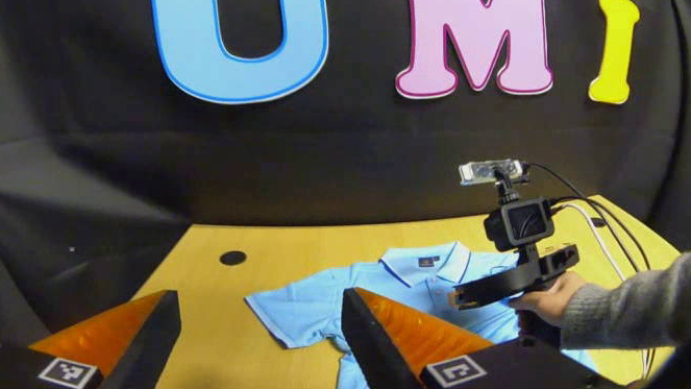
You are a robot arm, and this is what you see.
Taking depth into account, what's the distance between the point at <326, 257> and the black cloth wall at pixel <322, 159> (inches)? Around 8.5 in.
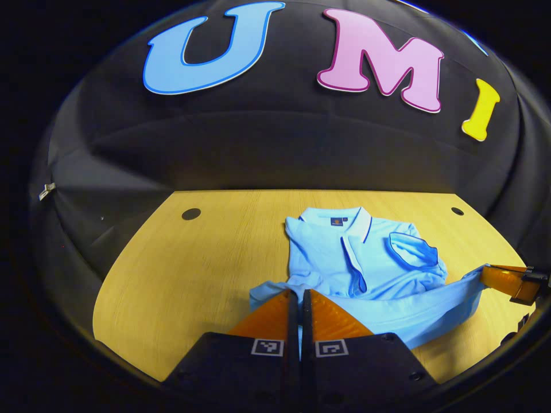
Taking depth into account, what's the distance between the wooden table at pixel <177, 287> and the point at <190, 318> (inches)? Around 2.9 in.
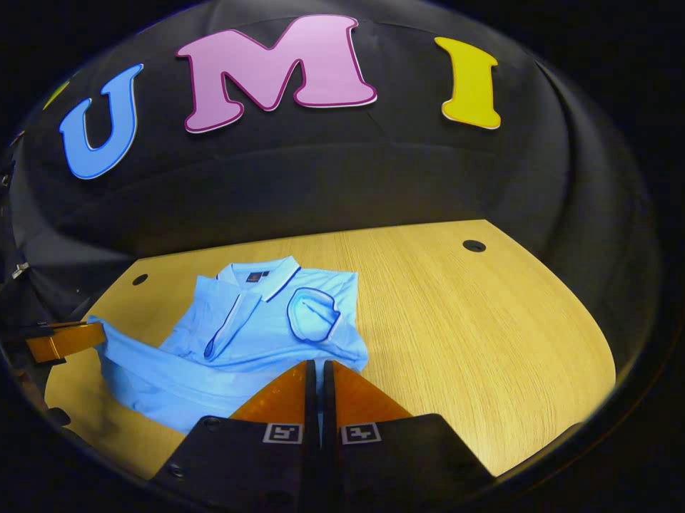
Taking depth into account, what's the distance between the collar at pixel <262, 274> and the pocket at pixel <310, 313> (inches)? Around 6.7 in.
